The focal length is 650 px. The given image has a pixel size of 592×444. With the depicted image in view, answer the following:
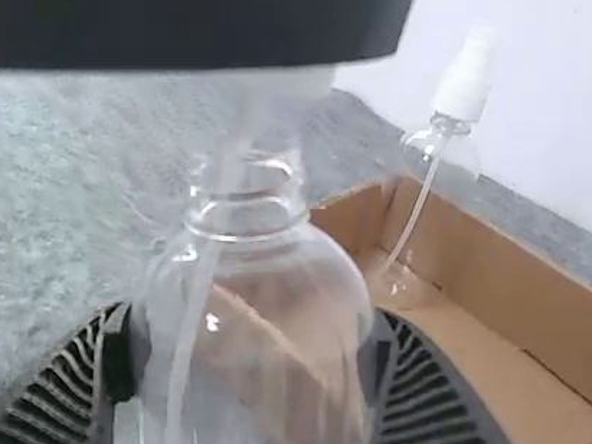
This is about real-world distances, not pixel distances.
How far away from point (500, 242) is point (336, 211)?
8.4 cm

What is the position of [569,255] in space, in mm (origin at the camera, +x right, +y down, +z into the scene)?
(179, 22, 443)

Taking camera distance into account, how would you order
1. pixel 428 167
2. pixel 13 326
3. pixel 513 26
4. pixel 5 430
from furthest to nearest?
pixel 513 26 > pixel 428 167 > pixel 13 326 > pixel 5 430

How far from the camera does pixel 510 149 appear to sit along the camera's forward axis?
0.490m

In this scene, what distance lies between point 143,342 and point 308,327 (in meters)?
0.031

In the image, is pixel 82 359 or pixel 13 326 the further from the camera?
pixel 13 326

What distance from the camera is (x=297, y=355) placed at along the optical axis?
0.370 ft

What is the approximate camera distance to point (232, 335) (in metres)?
0.112

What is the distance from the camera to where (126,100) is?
47.1cm

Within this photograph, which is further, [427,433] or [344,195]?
[344,195]

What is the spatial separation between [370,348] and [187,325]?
3.3 centimetres

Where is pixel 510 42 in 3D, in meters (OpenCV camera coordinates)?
(0.151, -0.126, 0.464)

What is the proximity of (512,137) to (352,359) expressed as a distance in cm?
40.8

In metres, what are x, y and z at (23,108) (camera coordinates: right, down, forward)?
(-0.185, -0.077, 0.428)

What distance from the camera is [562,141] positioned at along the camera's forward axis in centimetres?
46.6

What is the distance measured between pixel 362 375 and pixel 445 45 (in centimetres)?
42.2

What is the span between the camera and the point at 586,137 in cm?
45.5

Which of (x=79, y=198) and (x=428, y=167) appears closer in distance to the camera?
(x=428, y=167)

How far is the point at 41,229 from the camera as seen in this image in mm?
336

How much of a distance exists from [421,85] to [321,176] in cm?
13.0

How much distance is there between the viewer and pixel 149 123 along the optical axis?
1.479 feet

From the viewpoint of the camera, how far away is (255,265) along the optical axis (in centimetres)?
11.0

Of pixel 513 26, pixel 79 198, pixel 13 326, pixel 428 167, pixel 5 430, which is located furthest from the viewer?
pixel 513 26
